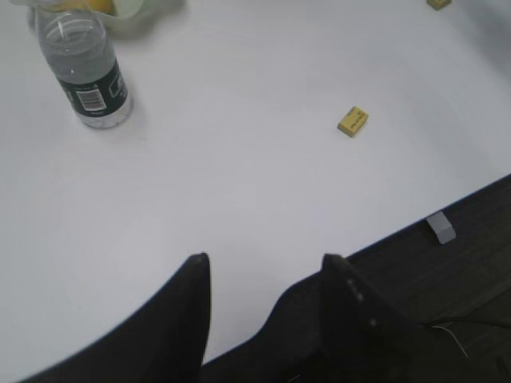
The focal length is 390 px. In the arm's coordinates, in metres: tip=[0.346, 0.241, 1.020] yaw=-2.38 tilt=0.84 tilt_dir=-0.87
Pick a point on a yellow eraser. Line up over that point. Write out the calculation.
Yellow eraser: at (355, 119)
Where the gripper would land: (237, 342)
Error right in the picture ≈ 0.126 m
Error up in the picture ≈ 0.236 m
Picture right, in the arm's axes = (cos(yaw), sin(yaw)) = (cos(-2.38), sin(-2.38)) = (-0.724, -0.690)
Picture up, in the arm's axes = (-sin(yaw), cos(yaw)) = (0.690, -0.724)
Move = error right · picture right + error up · picture up = 0.126 · (-0.724, -0.690) + 0.236 · (0.690, -0.724) = (0.072, -0.258) m
Target = tip + move = (0.346, 0.241) + (0.072, -0.258) = (0.418, -0.017) m
Length of the move = √(0.072² + (-0.258)²) = 0.268 m
Lined up before the move (within 0.02 m)? 0.268 ≥ 0.02, so no
